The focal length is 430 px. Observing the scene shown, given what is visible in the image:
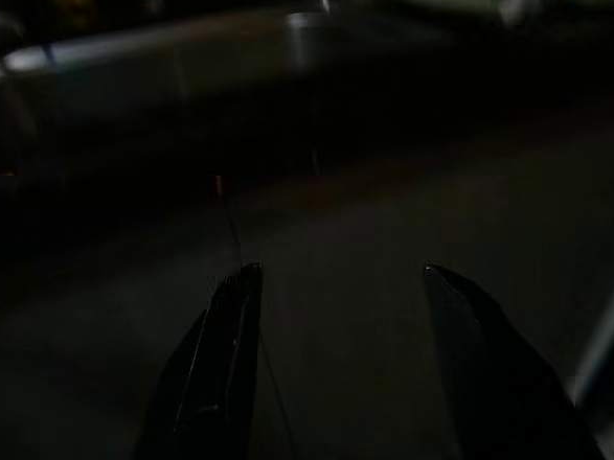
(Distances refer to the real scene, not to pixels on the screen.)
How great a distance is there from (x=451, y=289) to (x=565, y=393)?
0.030 meters

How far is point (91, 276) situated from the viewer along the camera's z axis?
0.895 ft

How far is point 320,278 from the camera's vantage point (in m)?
0.356

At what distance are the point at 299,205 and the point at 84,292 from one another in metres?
0.154

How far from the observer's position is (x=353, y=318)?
1.334ft

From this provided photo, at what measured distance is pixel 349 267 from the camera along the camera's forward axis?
14.16 inches

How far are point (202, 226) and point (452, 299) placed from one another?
21.2 centimetres

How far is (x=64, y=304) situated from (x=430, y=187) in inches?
10.89

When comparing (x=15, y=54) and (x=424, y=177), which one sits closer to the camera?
(x=424, y=177)

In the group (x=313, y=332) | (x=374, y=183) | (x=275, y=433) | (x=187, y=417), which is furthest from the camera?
(x=275, y=433)

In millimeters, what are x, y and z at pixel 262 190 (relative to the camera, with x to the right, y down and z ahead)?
(-30, -27, 278)

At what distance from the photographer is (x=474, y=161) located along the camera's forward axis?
33.7 cm

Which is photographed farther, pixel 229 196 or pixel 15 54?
pixel 15 54

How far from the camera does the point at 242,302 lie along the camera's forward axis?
0.090m

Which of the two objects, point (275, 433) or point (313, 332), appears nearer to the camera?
point (313, 332)

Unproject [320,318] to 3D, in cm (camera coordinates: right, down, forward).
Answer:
(1.2, 7.9, 38.9)

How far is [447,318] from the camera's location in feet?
0.318

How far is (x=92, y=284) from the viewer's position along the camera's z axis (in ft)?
0.911

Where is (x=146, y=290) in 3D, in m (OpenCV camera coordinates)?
(-0.112, 0.041, 0.298)

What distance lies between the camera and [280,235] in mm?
312

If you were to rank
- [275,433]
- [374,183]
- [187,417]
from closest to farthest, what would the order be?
[187,417] → [374,183] → [275,433]

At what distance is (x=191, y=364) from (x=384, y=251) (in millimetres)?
301

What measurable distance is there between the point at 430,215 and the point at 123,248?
0.238 metres
